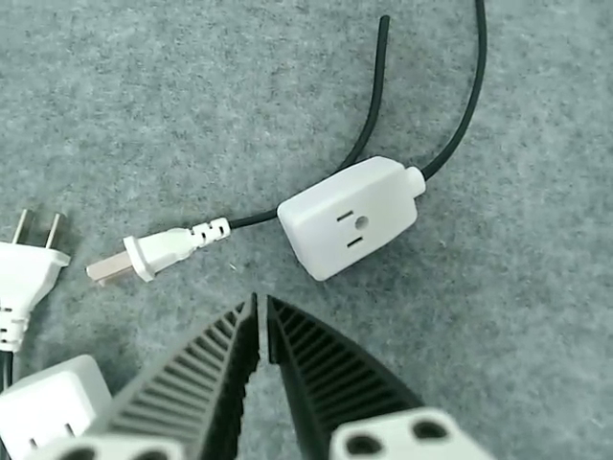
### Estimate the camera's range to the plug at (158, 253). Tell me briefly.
Roughly 15.7cm.

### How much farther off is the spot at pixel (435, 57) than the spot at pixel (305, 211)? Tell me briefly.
4.3cm more distance.

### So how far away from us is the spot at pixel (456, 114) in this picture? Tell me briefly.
Looks like 19.4cm.

